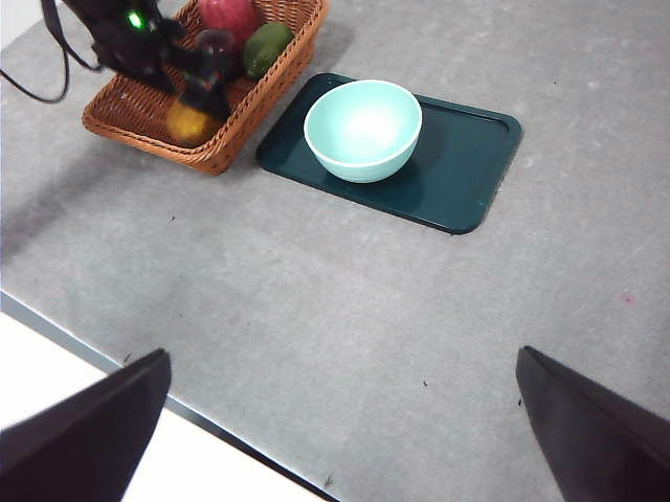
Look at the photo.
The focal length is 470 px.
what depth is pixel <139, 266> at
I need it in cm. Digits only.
49.4
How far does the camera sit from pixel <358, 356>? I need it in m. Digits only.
0.411
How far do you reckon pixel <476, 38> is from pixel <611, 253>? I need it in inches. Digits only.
13.1
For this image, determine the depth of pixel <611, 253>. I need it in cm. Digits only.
42.8
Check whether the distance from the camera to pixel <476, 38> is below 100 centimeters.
Yes
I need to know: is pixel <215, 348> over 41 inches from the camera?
No
